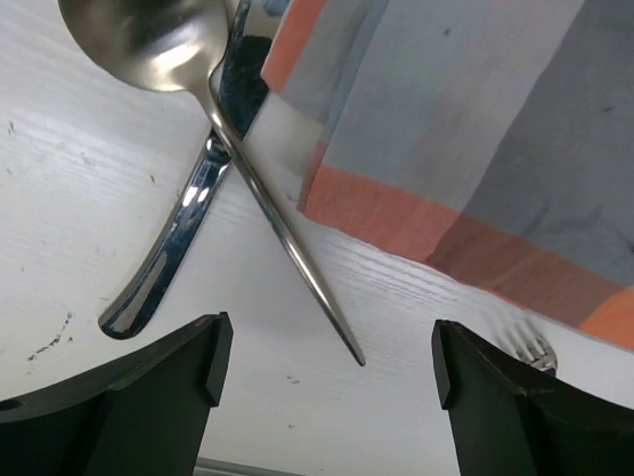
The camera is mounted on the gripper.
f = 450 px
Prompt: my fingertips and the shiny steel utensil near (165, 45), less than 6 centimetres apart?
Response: No.

